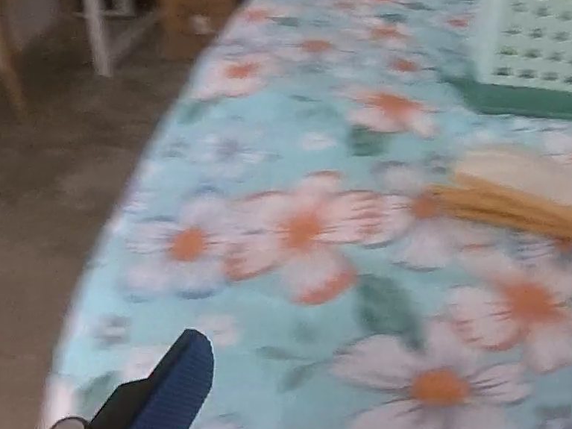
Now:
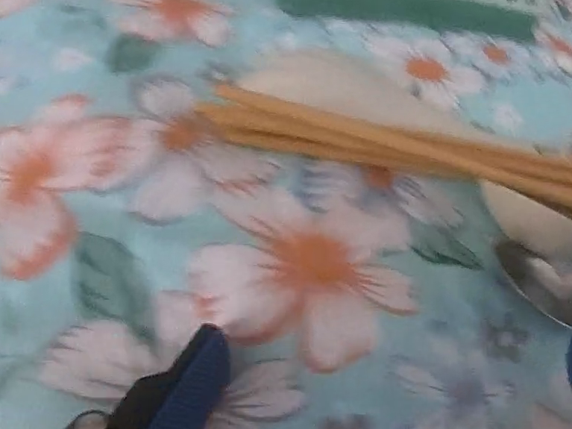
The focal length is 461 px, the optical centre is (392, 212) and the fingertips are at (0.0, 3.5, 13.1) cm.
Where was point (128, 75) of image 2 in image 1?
[368, 158]
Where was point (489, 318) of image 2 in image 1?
out of view
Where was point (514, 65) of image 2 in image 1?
out of view
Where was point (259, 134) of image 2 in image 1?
[480, 211]
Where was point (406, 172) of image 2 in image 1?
out of view
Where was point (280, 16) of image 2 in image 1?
[470, 113]
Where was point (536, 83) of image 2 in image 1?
out of view
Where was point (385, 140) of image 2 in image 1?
[571, 216]
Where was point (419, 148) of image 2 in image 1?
out of view
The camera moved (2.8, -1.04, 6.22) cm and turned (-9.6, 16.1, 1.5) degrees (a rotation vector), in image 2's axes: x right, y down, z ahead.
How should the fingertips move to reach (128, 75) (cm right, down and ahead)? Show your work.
In image 1: (368, 158)
Lens distortion: too large to triangulate
Depth ≈ 15.9 cm
Right of the camera ≈ -10.7 cm
Down from the camera ≈ -5.5 cm
Offset = (right, down, depth) - fingertips = (-10.7, -5.5, 15.9) - (0.0, 3.5, 13.1) = (-10.7, -9.0, 2.8) cm
If I closed now, would that point be between the fingertips? no
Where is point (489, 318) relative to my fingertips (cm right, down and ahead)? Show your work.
In image 1: out of view, so can't triangulate
Depth ≈ 15.4 cm
Right of the camera ≈ 3.3 cm
Down from the camera ≈ 3.7 cm
Offset = (right, down, depth) - fingertips = (3.3, 3.7, 15.4) - (0.0, 3.5, 13.1) = (3.3, 0.2, 2.3) cm
If I closed now, would that point be between the fingertips? no
